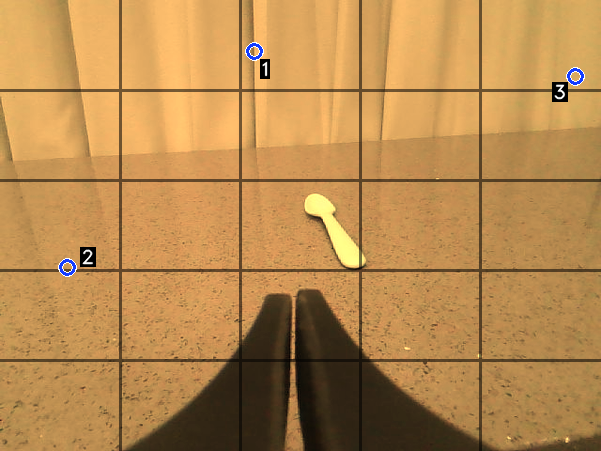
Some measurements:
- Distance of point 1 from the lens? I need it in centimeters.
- about 74.5 centimetres
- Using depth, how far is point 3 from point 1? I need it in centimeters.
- about 59.9 centimetres
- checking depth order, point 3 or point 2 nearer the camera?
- point 2
